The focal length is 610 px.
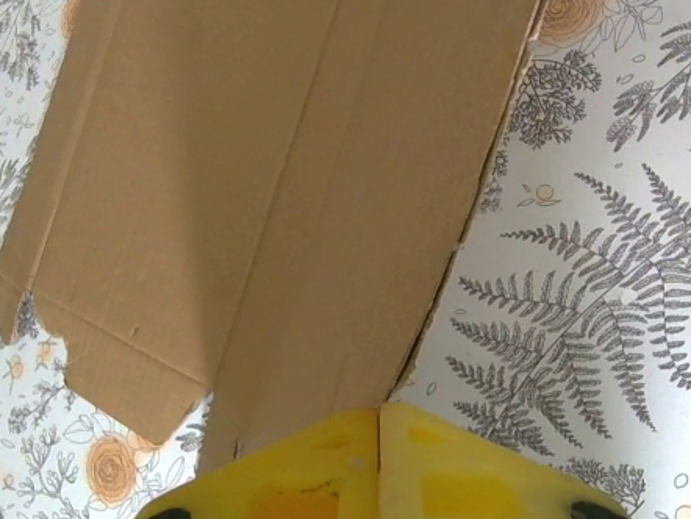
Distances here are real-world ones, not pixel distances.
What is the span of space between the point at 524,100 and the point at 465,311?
0.104 m

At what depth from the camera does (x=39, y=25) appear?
441 mm

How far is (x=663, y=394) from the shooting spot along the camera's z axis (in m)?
0.249

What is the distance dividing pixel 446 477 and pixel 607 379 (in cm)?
21.3

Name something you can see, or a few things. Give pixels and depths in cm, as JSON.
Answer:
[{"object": "paper box", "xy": [269, 121], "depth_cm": 33.8}]

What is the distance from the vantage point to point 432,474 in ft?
0.238

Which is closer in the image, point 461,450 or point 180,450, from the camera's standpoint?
point 461,450

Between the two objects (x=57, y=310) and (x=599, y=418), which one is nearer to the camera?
(x=599, y=418)

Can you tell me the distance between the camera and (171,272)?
363 millimetres

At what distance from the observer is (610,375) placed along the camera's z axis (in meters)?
0.258

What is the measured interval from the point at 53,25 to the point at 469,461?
1.532 ft

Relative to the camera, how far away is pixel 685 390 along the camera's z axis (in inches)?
9.66

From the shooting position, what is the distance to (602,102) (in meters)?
0.266

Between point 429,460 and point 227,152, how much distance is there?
0.980 feet

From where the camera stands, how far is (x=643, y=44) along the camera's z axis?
259mm

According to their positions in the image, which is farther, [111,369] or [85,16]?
[85,16]

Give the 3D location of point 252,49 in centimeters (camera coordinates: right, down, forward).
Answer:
(-5.4, -12.3, 34.8)

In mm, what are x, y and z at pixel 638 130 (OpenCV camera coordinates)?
(129, -57, 258)
